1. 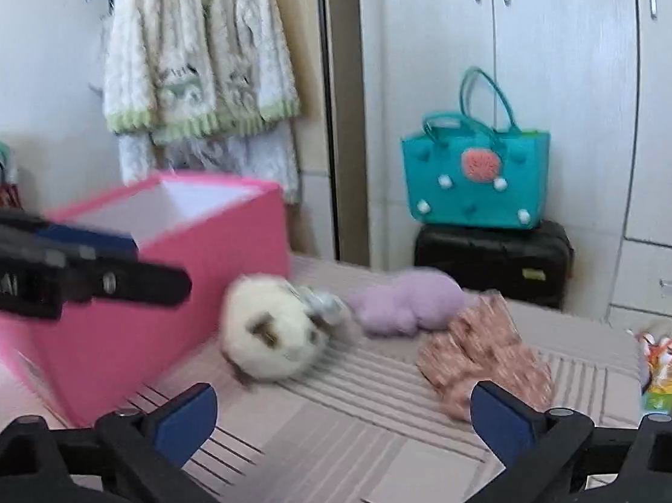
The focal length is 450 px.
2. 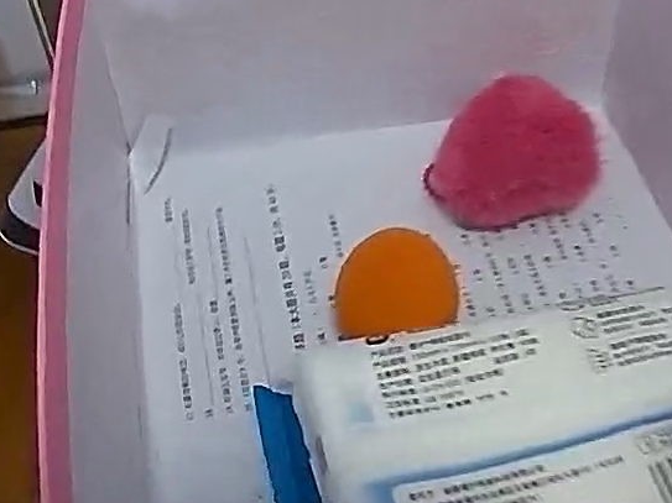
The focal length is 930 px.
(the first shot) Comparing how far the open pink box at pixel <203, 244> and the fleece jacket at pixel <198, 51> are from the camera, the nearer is the open pink box.
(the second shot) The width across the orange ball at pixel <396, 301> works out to 0.038 m.
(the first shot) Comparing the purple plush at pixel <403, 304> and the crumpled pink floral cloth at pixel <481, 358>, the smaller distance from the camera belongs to the crumpled pink floral cloth.
